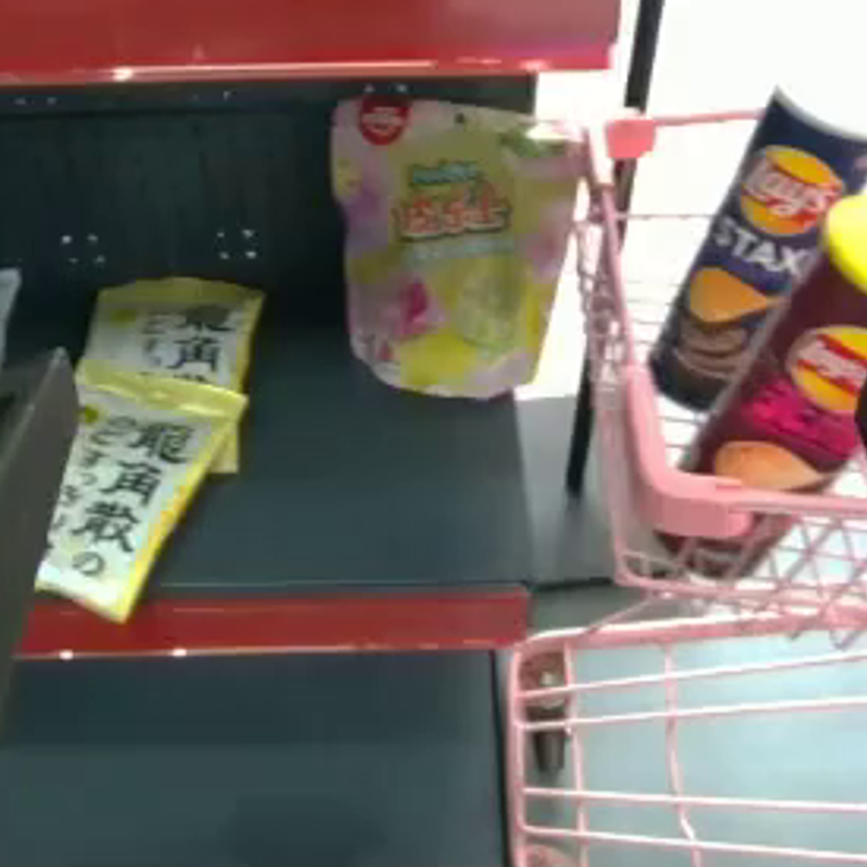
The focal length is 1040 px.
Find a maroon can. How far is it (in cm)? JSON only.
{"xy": [814, 360], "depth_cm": 44.4}
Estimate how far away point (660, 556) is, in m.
0.53
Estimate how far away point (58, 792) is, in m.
0.98
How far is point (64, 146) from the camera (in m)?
0.76
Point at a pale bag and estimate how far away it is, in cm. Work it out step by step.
Position in the image: (452, 250)
Edge pixels: (431, 396), (460, 104)
Size in pixels = sqrt((460 - 431)^2 + (396 - 104)^2) = 293 px
Real size ≈ 20.5 cm
Distance from the camera = focal length * real size / size in pixels = 1040 * 20.5 / 293 = 72.8 cm
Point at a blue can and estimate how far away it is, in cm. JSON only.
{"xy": [767, 219], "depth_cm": 53.2}
